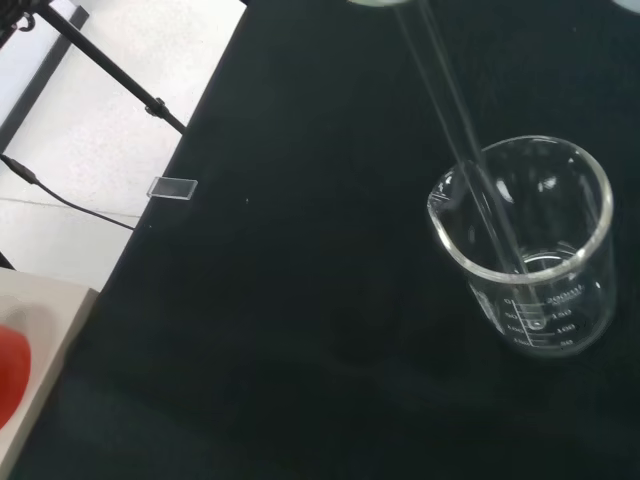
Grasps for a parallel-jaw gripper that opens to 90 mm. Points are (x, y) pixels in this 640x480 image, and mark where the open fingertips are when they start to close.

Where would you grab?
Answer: [[426, 266], [635, 205]]

